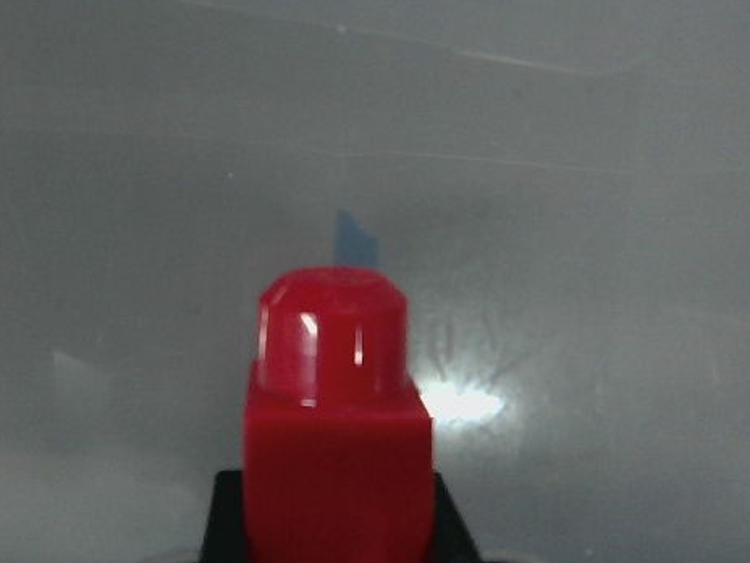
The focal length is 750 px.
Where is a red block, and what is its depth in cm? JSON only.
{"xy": [337, 450], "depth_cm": 12.8}
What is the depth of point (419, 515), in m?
0.128
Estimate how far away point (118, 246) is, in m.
0.162
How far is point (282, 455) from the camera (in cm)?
12.9
